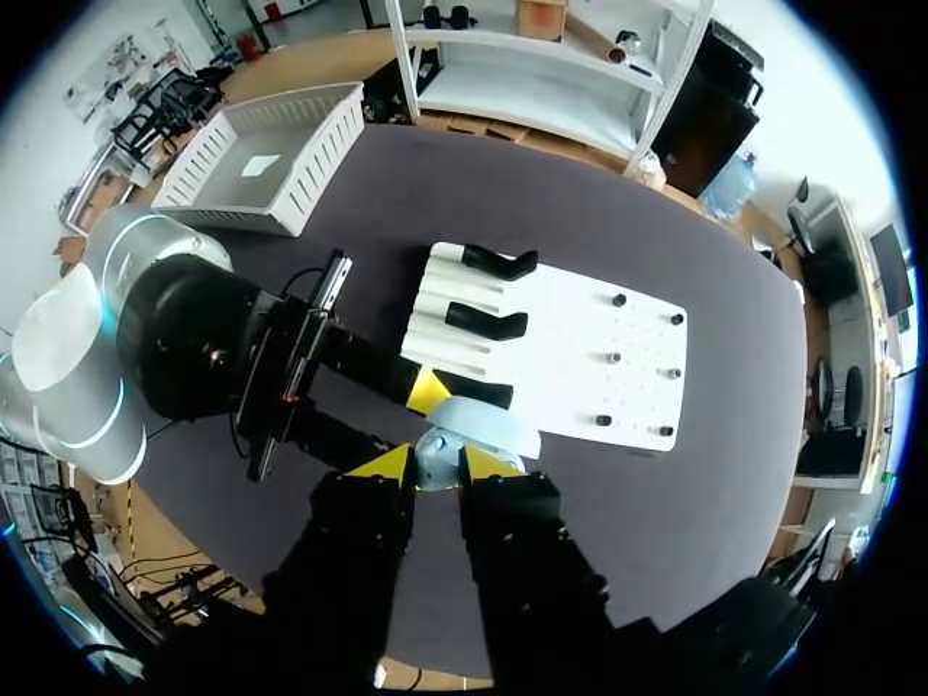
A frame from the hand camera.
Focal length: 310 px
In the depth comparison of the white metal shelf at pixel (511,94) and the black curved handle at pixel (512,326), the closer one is the black curved handle.
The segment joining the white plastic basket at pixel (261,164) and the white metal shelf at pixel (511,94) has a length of 139 centimetres.
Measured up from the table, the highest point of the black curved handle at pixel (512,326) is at 4 centimetres.
